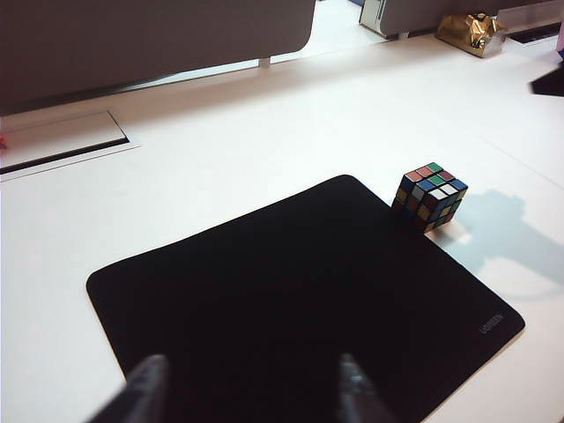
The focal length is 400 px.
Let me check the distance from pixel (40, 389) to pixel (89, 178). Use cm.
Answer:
approximately 26.9 cm
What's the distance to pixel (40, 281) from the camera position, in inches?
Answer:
approximately 15.6 in
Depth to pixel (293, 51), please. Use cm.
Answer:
approximately 80.0 cm
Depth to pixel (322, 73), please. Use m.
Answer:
approximately 0.803 m
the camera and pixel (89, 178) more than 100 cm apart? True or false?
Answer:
false
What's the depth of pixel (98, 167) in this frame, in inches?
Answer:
approximately 20.7 in
